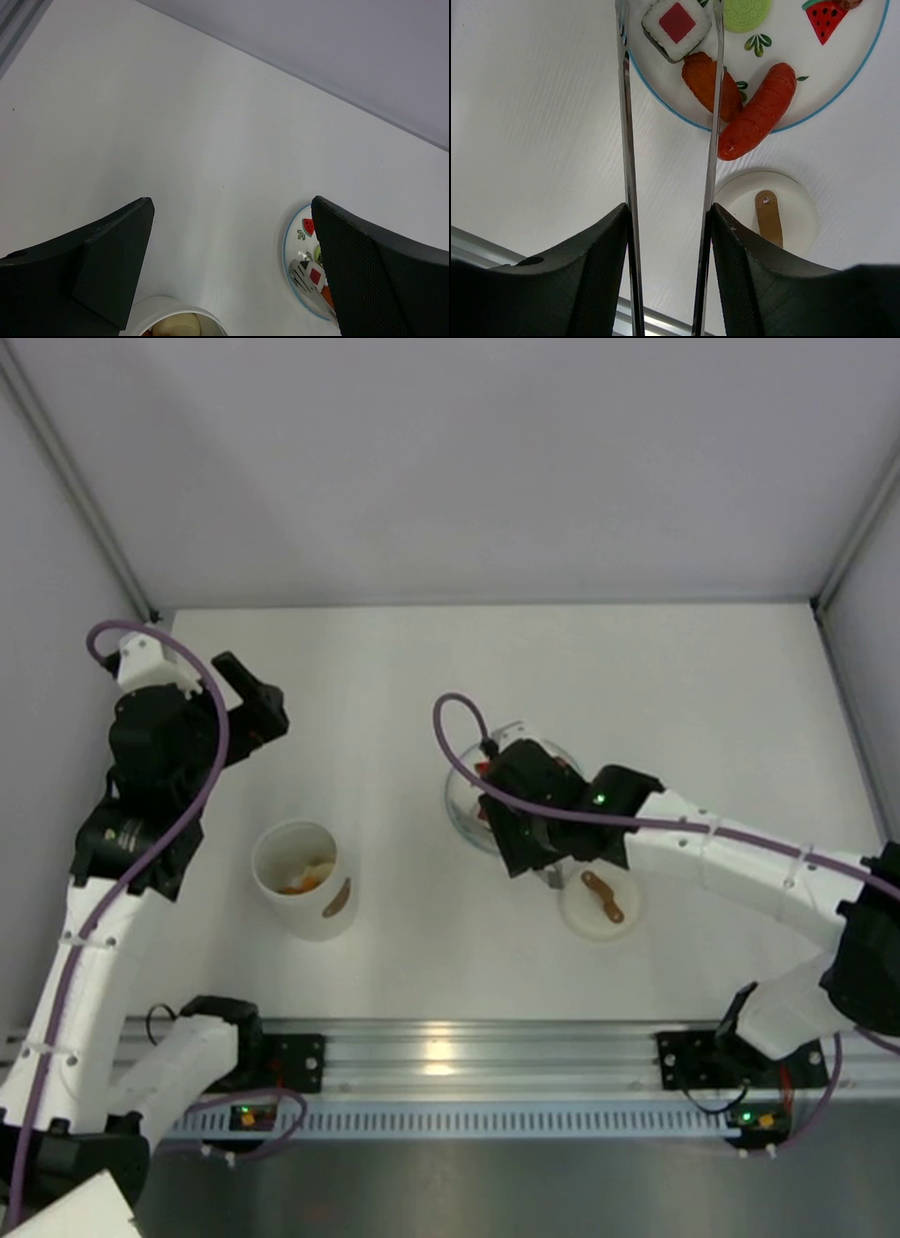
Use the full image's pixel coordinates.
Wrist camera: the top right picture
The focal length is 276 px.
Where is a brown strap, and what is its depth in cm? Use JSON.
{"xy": [770, 210], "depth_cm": 24.5}
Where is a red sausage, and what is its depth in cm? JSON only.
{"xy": [760, 112], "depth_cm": 21.0}
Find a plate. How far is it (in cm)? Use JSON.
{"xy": [788, 42], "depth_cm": 22.7}
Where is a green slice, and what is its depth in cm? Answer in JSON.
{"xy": [746, 12], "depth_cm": 21.8}
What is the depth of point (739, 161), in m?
0.263
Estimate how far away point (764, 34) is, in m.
0.225
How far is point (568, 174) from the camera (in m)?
0.270
